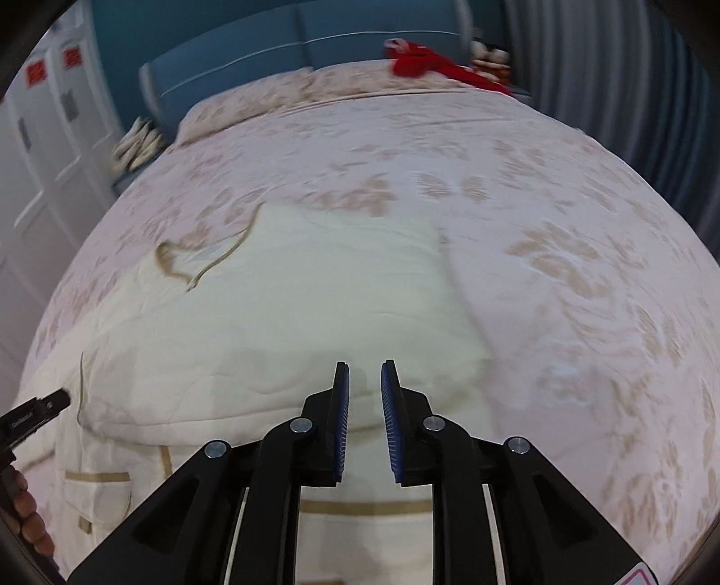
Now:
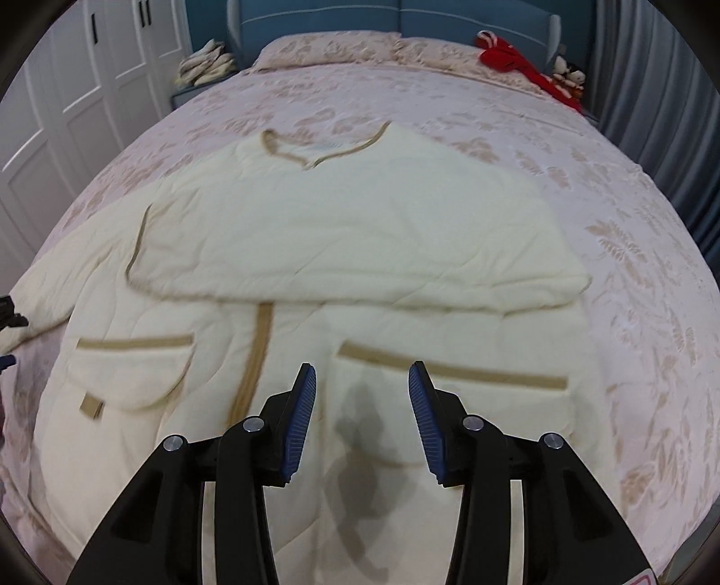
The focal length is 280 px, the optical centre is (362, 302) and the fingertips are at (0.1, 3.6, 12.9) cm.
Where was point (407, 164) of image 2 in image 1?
[271, 259]
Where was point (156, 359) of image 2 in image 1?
[113, 490]
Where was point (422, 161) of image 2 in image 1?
[285, 250]
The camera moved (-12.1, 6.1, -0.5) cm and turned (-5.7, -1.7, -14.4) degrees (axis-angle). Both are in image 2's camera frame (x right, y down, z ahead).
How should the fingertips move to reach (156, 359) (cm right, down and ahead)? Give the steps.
In image 1: (113, 490)
Lens distortion: too large to triangulate
Depth ≈ 16.2 cm
Right of the camera ≈ -15.2 cm
Down from the camera ≈ 4.2 cm
From the fingertips = (right, down, depth) - fingertips = (-15.2, 4.2, 16.2) - (0.1, 3.6, 12.9) = (-15.3, 0.6, 3.3) cm
Would closing now pinch that exact spot? no
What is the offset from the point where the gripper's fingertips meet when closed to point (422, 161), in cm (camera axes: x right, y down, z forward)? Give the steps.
In image 1: (285, 250)
Lens distortion: too large to triangulate
Depth ≈ 28.9 cm
Right of the camera ≈ 7.0 cm
Down from the camera ≈ -16.2 cm
From the fingertips = (right, down, depth) - fingertips = (7.0, -16.2, 28.9) - (0.1, 3.6, 12.9) = (6.9, -19.8, 16.0) cm
Would closing now pinch that exact spot? no
